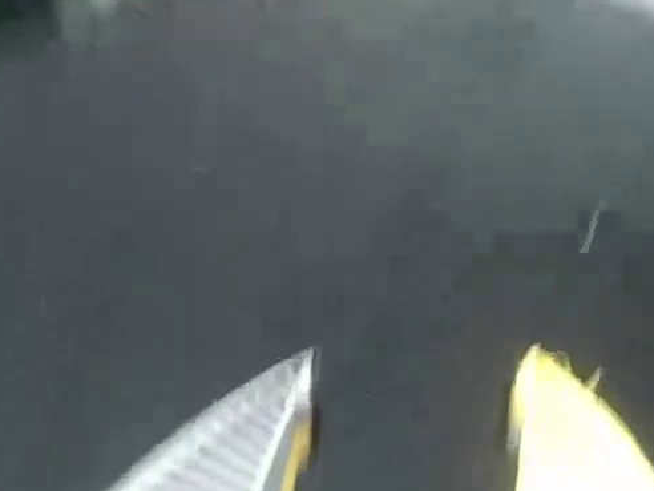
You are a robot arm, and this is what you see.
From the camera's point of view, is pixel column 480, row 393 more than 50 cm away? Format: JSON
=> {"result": false}
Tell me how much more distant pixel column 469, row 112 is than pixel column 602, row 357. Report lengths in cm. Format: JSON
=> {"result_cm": 8.0}
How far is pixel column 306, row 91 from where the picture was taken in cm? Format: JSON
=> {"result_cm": 29.6}
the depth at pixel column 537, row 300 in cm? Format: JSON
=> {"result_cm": 21.8}
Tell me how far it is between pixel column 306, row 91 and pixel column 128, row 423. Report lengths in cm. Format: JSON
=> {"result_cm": 17.5}
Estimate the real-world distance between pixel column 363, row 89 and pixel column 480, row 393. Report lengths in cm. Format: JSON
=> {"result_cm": 16.3}
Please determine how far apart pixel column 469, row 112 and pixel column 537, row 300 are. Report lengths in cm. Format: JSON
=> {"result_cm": 10.6}
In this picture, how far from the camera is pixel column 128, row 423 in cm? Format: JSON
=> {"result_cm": 19.3}
